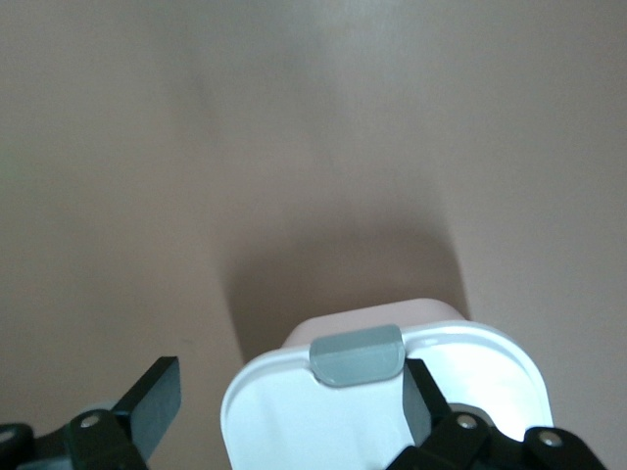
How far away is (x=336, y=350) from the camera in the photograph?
0.273m

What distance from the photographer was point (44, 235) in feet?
1.497

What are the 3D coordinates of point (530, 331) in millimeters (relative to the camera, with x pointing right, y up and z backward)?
(219, -95, -386)

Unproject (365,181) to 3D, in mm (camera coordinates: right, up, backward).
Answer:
(50, 59, -388)

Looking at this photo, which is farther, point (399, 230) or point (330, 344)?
point (399, 230)

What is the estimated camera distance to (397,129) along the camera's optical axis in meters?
0.374

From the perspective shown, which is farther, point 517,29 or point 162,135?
point 162,135

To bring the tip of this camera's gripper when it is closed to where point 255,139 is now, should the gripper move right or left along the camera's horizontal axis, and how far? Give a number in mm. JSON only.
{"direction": "left", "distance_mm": 54}

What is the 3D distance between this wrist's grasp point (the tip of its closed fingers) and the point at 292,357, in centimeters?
12.2

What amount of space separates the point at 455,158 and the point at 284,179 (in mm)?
172

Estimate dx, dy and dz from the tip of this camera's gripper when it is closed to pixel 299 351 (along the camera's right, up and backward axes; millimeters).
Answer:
(-2, -22, -120)

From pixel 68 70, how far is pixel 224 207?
231 millimetres

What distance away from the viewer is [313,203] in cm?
40.0

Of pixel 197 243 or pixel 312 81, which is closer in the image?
pixel 312 81

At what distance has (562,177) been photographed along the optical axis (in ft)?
1.179

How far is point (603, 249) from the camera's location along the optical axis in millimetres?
365

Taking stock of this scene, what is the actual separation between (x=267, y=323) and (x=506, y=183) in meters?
0.289

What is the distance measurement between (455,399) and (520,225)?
19.5cm

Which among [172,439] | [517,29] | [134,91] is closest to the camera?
[517,29]

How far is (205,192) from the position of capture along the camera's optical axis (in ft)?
1.364

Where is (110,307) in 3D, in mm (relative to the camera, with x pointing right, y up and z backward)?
(-252, -84, -460)

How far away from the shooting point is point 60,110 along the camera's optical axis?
1.396ft

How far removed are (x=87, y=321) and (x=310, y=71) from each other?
0.398m

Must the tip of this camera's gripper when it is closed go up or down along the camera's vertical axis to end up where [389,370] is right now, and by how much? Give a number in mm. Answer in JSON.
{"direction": "down", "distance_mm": 31}

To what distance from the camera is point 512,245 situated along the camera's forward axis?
1.235ft

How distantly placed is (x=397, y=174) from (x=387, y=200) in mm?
27

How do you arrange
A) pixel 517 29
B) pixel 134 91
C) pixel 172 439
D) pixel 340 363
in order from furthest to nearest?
pixel 172 439 → pixel 134 91 → pixel 517 29 → pixel 340 363
